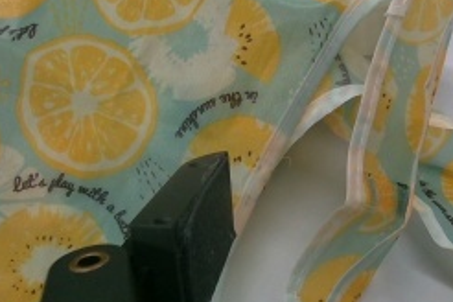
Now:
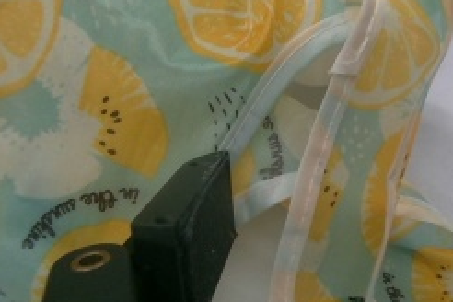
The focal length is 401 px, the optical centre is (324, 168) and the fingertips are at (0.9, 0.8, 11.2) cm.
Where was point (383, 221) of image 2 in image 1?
[421, 129]
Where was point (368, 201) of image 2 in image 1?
[410, 113]
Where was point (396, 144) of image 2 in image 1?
[428, 73]
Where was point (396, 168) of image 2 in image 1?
[428, 91]
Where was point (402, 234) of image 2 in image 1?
[432, 155]
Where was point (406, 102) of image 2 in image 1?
[435, 43]
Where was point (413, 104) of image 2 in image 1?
[439, 45]
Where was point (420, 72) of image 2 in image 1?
[445, 22]
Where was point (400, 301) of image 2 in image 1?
[433, 196]
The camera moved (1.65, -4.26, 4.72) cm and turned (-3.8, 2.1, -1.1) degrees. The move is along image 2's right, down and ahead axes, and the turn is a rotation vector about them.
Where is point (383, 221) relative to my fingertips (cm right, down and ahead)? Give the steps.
Same point in image 1: (421, 129)
Lens distortion: small
Without the rotation = (421, 129) rotated by (3.8, -2.1, 1.1) degrees = (407, 104)
Shift in y = 104 − 221 = -117 px
Pixels from centre = 104 − 168 = -64 px
Depth = (focal length × move down − pixels from centre × move ahead) / shift = (401 × (-4.26) − (-64) × 4.72) / (-117) = (-1708.26 − (-302.08)) / (-117) = -1406.18 / (-117) = 12.0 cm
Right of the camera = (x − centre x) × depth / focal length = (383 − 324) × 12.0 / 401 = 1.8 cm
Down from the camera = (y − centre y) × depth / focal length = (221 − 168) × 12.0 / 401 = 1.6 cm
From the fingertips = (right, down, depth) − fingertips = (1.8, 1.6, 12.0) − (0.9, 0.8, 11.2) = (0.9, 0.8, 0.8) cm
Between the fingers? maybe
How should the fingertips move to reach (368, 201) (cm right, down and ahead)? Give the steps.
Same point in image 1: (410, 113)
Lens distortion: small
Without the rotation = (410, 113) rotated by (3.8, -2.1, 1.1) degrees = (397, 88)
Shift in y = 88 − 201 = -113 px
Pixels from centre = 88 − 168 = -80 px
Depth = (focal length × move down − pixels from centre × move ahead) / shift = (401 × (-4.26) − (-80) × 4.72) / (-113) = (-1708.26 − (-377.6)) / (-113) = -1330.66 / (-113) = 11.8 cm
Right of the camera = (x − centre x) × depth / focal length = (368 − 324) × 11.8 / 401 = 1.3 cm
Down from the camera = (y − centre y) × depth / focal length = (201 − 168) × 11.8 / 401 = 1.0 cm
From the fingertips = (right, down, depth) − fingertips = (1.3, 1.0, 11.8) − (0.9, 0.8, 11.2) = (0.4, 0.2, 0.6) cm
Between the fingers? yes
